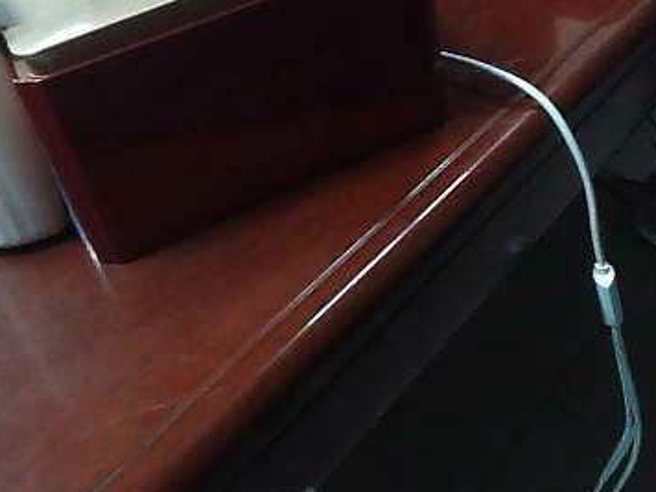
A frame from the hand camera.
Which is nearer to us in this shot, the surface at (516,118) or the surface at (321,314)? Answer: the surface at (321,314)
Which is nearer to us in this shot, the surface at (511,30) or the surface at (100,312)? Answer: the surface at (100,312)
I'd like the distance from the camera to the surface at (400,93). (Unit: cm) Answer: 33.6 cm
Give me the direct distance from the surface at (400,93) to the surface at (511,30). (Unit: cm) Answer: 10.2 cm
